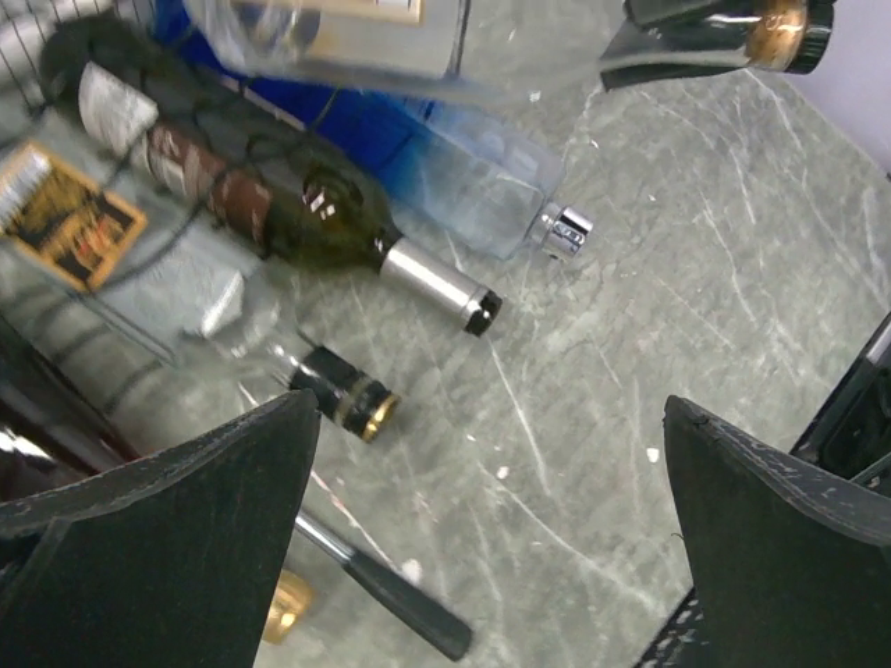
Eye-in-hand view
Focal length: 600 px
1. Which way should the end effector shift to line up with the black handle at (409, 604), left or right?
Pretty sure it's left.
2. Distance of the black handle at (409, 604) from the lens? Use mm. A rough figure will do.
318 millimetres or so.
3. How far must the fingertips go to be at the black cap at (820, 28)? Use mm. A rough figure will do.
The black cap at (820, 28) is 209 millimetres away.
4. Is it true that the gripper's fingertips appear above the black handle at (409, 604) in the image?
Yes.
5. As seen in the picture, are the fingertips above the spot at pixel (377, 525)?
Yes.
